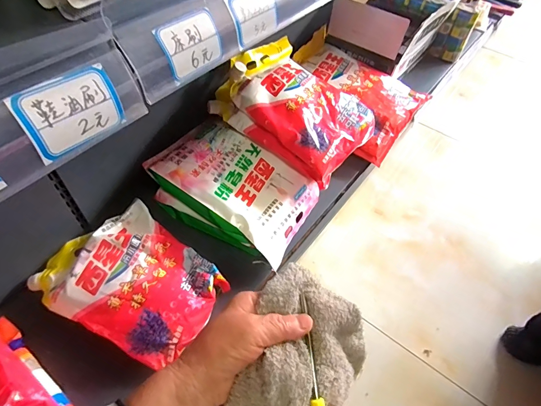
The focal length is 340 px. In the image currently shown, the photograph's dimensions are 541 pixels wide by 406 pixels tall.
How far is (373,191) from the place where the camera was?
1.063 m

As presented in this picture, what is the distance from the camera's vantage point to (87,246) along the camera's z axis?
651mm

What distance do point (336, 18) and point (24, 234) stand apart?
38.34 inches

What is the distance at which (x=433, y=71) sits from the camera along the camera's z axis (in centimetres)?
121.5

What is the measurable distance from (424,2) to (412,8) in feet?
0.133

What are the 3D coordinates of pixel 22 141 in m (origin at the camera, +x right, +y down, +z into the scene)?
(-0.128, -0.032, 0.176)

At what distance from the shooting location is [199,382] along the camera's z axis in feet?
0.858

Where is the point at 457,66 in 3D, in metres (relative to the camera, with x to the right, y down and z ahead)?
(0.692, -0.504, 1.263)

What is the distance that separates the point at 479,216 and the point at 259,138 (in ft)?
2.458

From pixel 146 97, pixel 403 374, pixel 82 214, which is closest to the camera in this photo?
pixel 146 97

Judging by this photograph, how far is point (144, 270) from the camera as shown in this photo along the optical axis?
2.075 ft

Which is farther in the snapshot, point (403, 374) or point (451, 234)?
point (451, 234)

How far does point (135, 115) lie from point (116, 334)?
0.475m

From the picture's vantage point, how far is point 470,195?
1.085 meters

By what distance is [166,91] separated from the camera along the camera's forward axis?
235 mm

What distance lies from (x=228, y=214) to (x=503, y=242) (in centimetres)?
81.8

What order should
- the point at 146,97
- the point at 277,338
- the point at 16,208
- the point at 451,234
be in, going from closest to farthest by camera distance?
the point at 146,97 → the point at 277,338 → the point at 16,208 → the point at 451,234

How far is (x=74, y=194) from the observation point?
0.642 meters

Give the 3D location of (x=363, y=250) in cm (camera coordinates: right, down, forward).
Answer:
(25.7, 13.0, 94.2)

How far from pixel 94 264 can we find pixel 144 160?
24.0cm

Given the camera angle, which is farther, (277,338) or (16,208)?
(16,208)

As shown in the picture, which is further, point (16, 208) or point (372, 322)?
point (372, 322)

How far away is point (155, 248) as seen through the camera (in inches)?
26.16
